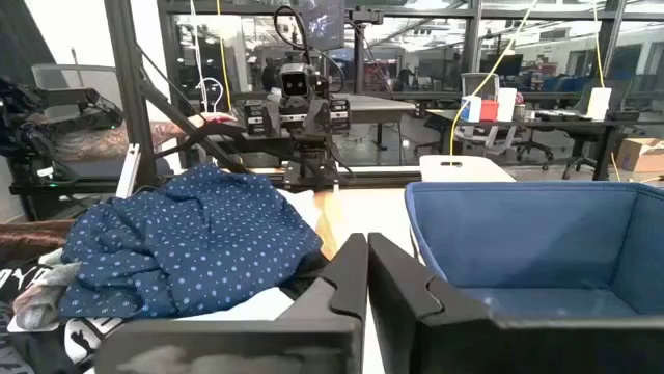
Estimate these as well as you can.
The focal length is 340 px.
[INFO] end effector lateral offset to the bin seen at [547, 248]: Right 244mm
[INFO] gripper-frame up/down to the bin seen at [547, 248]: Down 157mm
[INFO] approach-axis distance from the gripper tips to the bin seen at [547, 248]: 259mm
